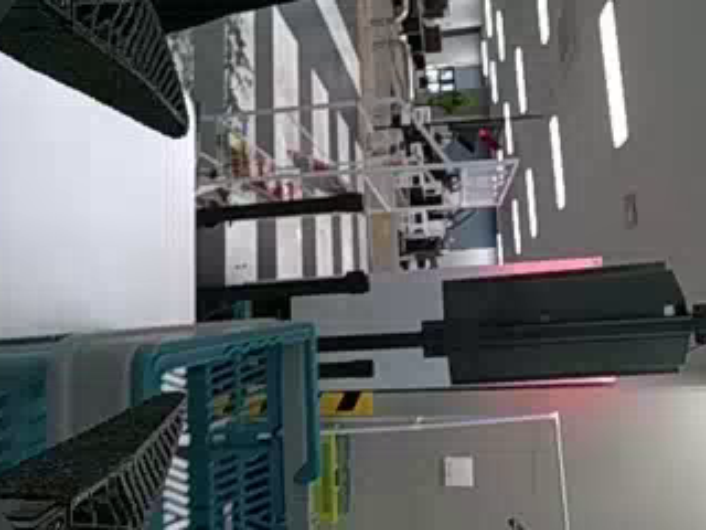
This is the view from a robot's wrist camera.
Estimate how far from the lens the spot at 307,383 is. That's 21.6 inches.
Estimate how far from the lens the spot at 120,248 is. That's 25.0 inches.
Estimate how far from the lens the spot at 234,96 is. That's 112.6 inches.
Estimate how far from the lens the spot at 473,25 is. That's 234.0 inches.
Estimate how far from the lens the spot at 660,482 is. That's 75.7 inches.
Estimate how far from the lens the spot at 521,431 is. That's 82.1 inches.
